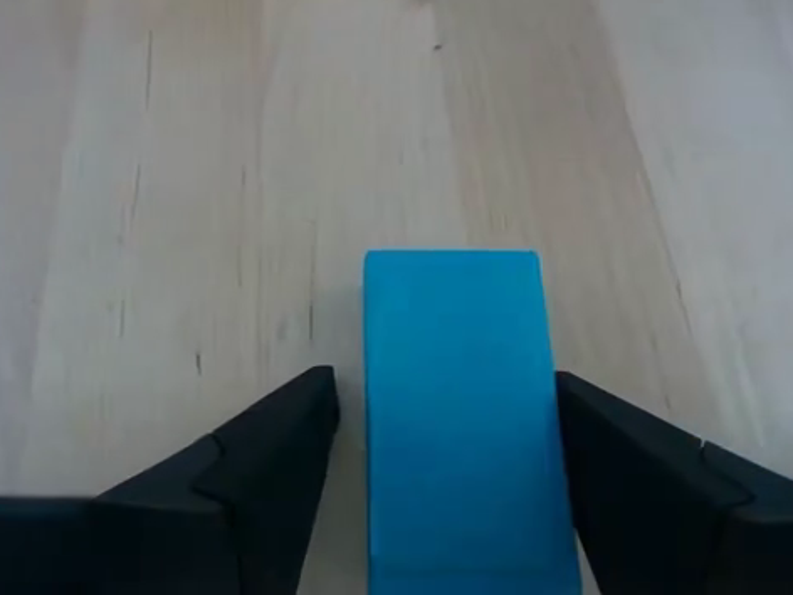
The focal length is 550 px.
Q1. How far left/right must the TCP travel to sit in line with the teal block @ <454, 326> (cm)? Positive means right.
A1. +0.1

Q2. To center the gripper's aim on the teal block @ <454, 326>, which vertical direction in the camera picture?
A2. up

